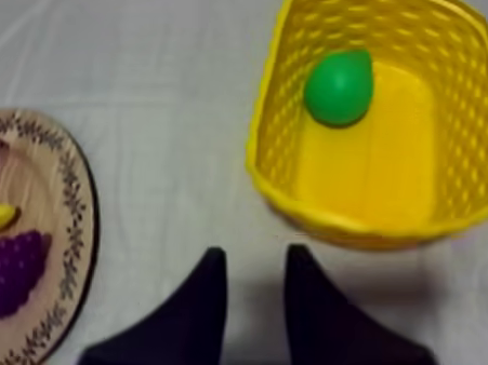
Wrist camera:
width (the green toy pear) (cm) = 6.1
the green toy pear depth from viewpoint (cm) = 35.5
